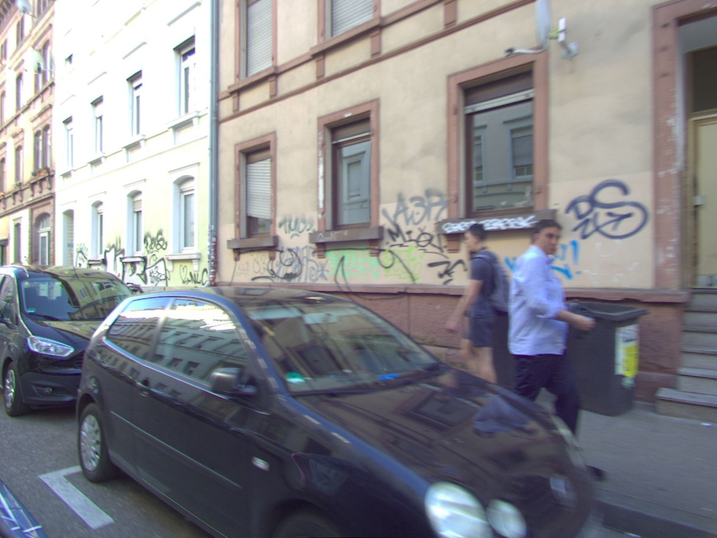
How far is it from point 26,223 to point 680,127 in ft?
75.7

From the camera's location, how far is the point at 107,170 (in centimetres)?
1372

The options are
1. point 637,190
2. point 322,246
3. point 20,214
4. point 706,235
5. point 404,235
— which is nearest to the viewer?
point 637,190

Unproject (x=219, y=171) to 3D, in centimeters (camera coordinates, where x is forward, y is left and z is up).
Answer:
(972, 305, 208)

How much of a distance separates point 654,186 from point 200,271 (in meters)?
8.74

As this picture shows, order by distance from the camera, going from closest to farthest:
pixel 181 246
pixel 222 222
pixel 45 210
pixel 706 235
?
pixel 706 235, pixel 222 222, pixel 181 246, pixel 45 210

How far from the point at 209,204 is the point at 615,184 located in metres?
7.87

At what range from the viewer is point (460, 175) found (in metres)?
6.08

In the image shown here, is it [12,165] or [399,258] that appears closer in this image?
[399,258]

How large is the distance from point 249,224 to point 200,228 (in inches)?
60.3

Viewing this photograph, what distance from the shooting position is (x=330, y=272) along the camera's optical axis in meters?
7.59

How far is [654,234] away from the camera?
4668 mm

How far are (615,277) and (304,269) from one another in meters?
4.87

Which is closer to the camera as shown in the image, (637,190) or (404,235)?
(637,190)

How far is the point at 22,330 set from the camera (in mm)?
4892

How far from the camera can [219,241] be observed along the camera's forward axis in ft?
31.8

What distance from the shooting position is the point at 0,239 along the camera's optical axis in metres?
22.1

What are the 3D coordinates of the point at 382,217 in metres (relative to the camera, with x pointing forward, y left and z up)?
(8.41, -0.44, 0.95)

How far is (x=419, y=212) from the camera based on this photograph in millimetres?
6513

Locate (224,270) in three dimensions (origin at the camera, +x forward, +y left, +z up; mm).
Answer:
(9584, 2885, -20)

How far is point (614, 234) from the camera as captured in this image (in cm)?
485

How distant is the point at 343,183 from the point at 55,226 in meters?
14.1

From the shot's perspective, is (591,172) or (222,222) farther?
(222,222)
